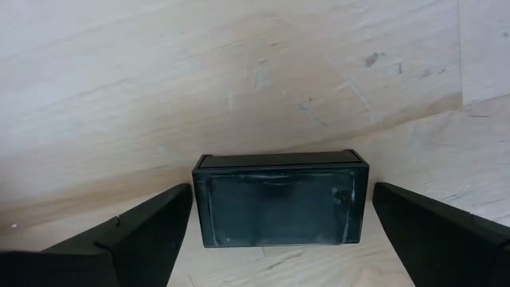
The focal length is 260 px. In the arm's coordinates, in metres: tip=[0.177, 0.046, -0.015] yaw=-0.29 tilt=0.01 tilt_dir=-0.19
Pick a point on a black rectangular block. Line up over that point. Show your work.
Black rectangular block: at (279, 199)
Spot straight below the gripper: (280, 191)
Error right in the picture ≈ -0.001 m
Error up in the picture ≈ 0.005 m (measured in the arm's xy plane; from this camera angle, the point appears below the landing spot)
Picture right, in the arm's axes = (cos(yaw), sin(yaw)) = (cos(-0.29), sin(-0.29)) = (0.958, -0.286)
Picture up, in the arm's axes = (-sin(yaw), cos(yaw)) = (0.286, 0.958)
Move = error right × picture right + error up × picture up = -0.001 × (0.958, -0.286) + 0.005 × (0.286, 0.958) = (0.000, 0.005) m
Target = tip + move = (0.177, 0.046) + (0.000, 0.005) = (0.177, 0.051) m
Distance to move = √(0.000² + 0.005²) = 0.005 m
Lined up before moving (within 0.02 m)? 0.005 < 0.02, so yes
